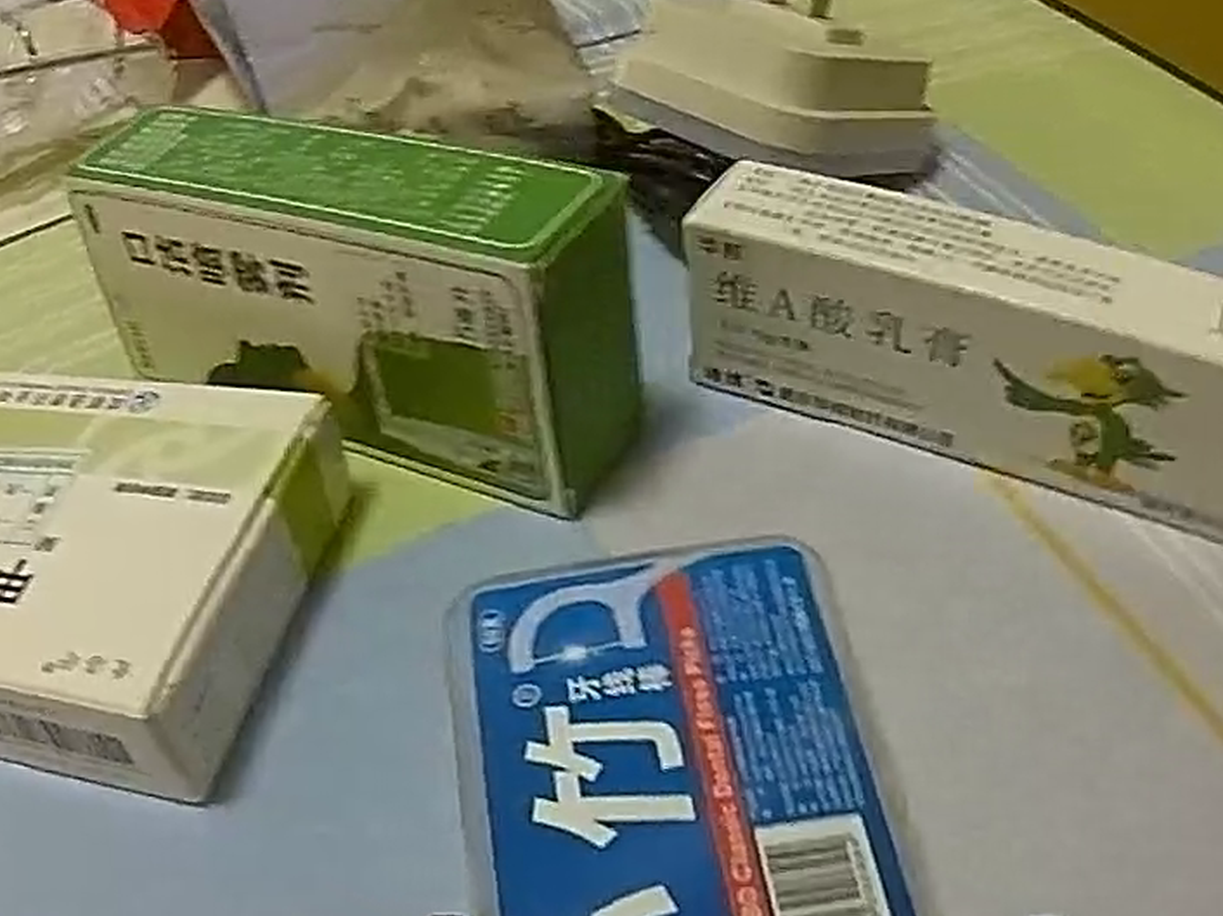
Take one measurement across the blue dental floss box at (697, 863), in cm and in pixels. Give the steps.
Actual span ≈ 4.9 cm
Edge pixels: (472, 908), (893, 825)
Span in pixels = √((893 - 472)² + (908 - 825)²) = 429 px
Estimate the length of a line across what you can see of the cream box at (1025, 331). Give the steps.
Actual span ≈ 4.5 cm
Edge pixels: (985, 468), (1055, 230)
Span in pixels = √((1055 - 985)² + (468 - 230)²) = 248 px
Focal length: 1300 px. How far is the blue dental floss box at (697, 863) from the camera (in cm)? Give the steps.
Depth = focal length × actual span / span in pixels = 1300 × 4.9 / 429 = 14.8 cm
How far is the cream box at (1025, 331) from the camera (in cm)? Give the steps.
Depth = focal length × actual span / span in pixels = 1300 × 4.5 / 248 = 23.6 cm
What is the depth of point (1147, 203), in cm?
29.8
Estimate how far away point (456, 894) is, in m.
0.18
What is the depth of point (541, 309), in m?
0.19
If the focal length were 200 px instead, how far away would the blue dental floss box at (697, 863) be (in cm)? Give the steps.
Depth = focal length × actual span / span in pixels = 200 × 4.9 / 429 = 2.3 cm
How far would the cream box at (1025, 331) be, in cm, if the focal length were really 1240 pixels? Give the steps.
Depth = focal length × actual span / span in pixels = 1240 × 4.5 / 248 = 22.5 cm
